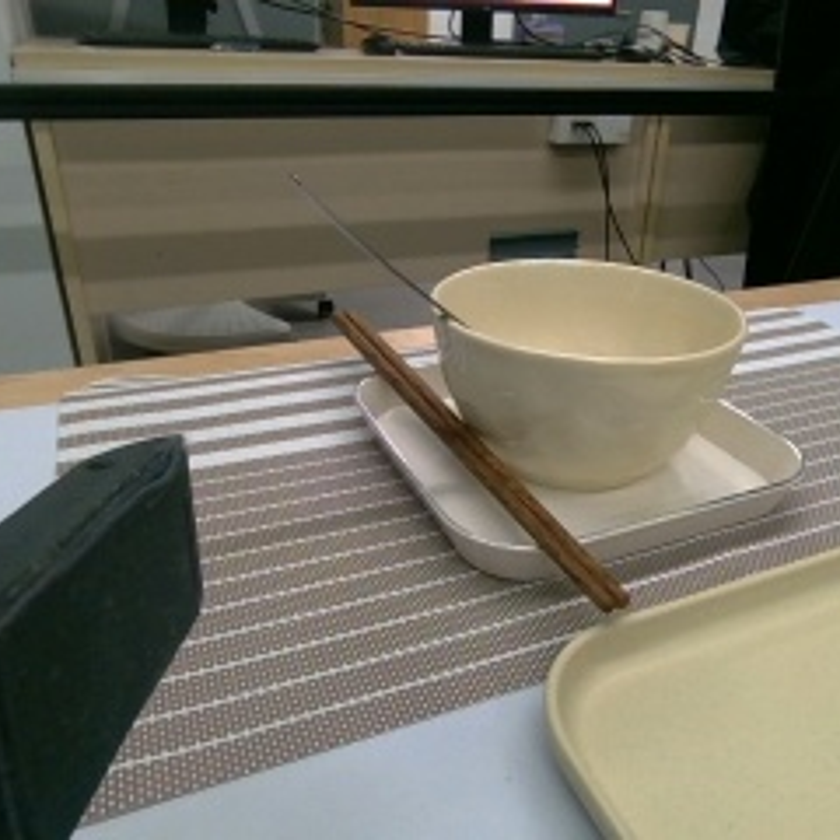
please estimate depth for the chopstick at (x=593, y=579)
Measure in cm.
About 21.7 cm
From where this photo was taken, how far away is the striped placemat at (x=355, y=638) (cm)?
About 22.3 cm
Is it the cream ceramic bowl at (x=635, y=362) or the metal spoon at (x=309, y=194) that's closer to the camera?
The cream ceramic bowl
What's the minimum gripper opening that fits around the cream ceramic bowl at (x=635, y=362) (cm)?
About 10.2 cm
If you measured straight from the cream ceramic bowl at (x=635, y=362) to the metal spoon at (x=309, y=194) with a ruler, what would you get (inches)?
About 48.2 in
